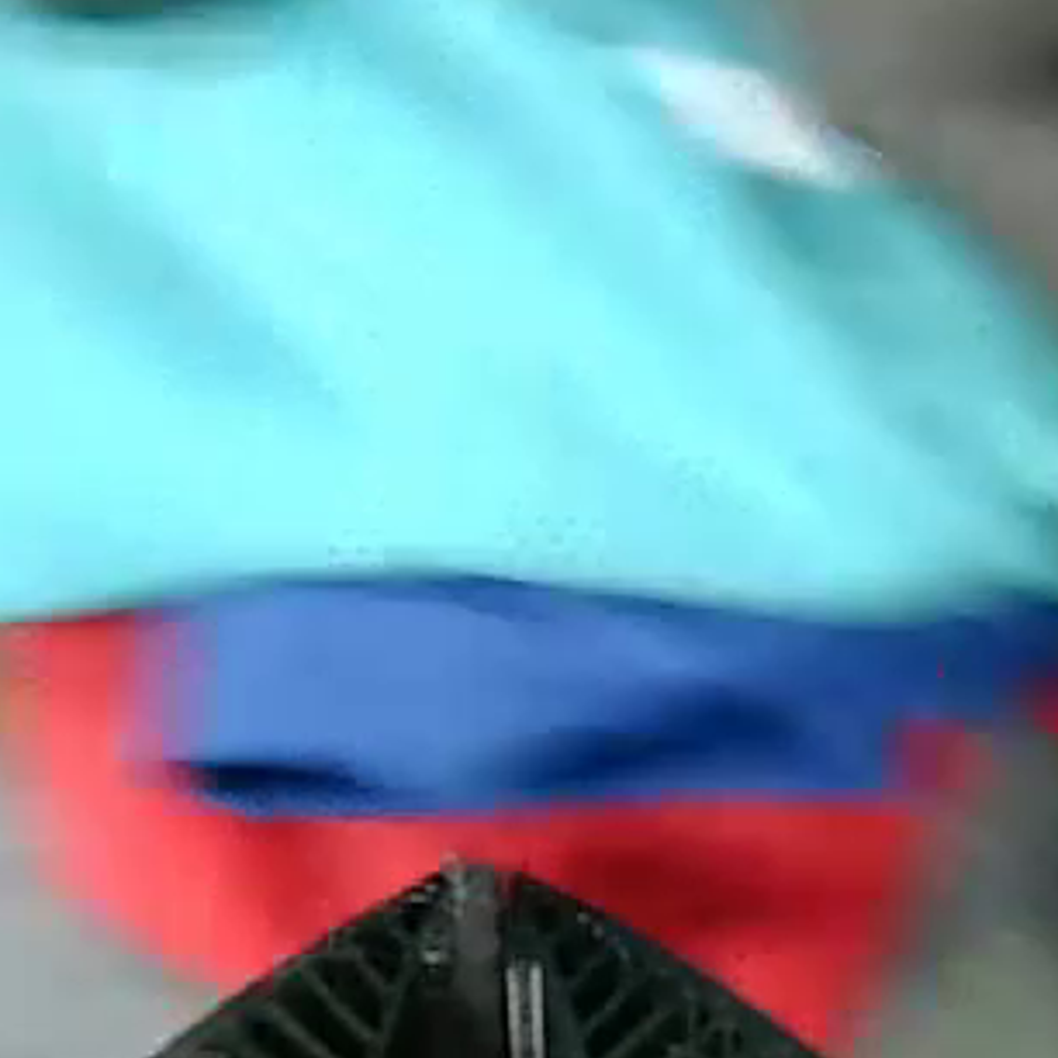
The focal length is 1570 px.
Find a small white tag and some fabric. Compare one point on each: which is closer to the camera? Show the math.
Small white tag: pixel (738, 108), depth ≈ 17.8 cm
Fabric: pixel (364, 696), depth ≈ 15.2 cm
Compare the depths: 15.2 < 17.8
Answer: fabric
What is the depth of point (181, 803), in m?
0.16
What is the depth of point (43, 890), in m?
0.16
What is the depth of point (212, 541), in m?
0.16
